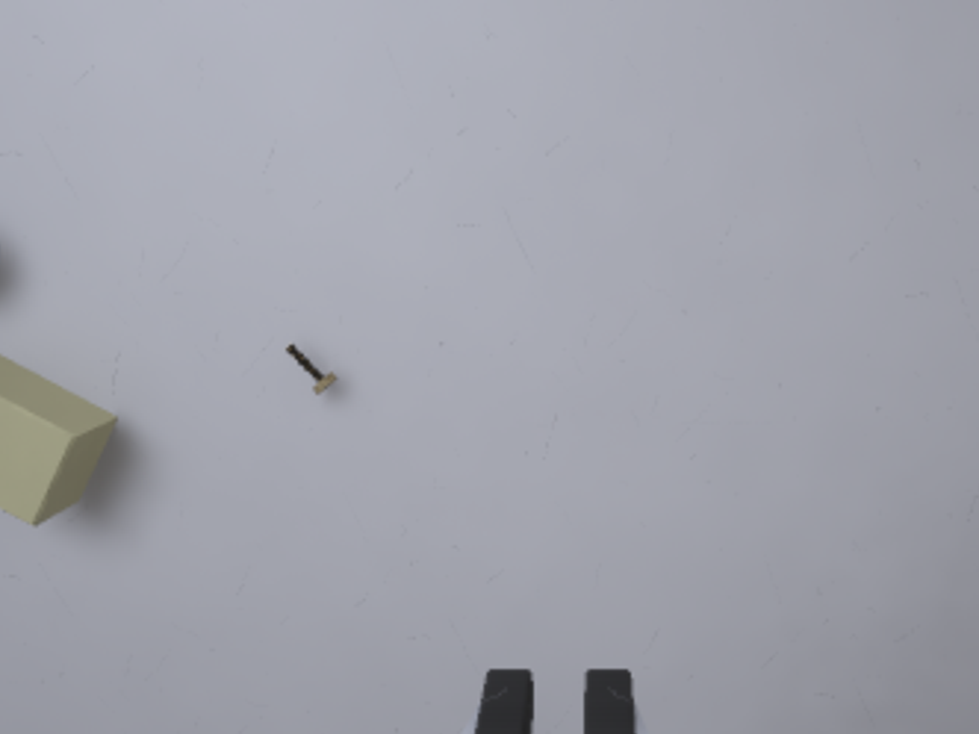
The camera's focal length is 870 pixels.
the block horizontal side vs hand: left
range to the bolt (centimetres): 34
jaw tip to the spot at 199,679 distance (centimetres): 31
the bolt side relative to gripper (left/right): left
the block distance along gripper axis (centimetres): 19
